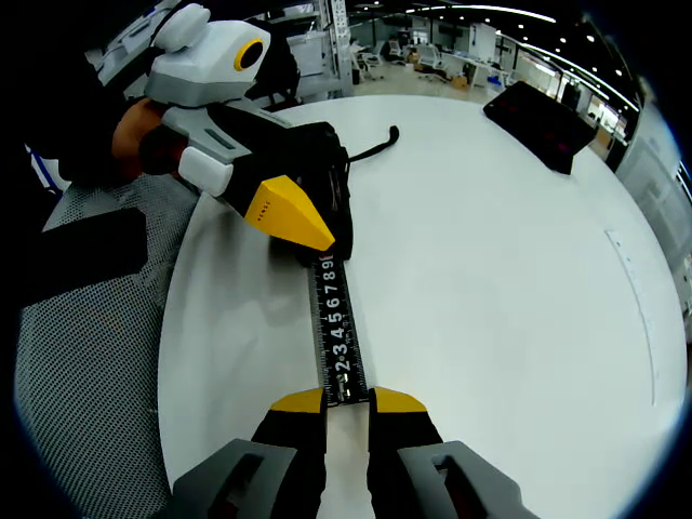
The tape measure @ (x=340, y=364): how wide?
My estimate is 22mm.

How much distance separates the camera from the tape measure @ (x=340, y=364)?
About 113mm.

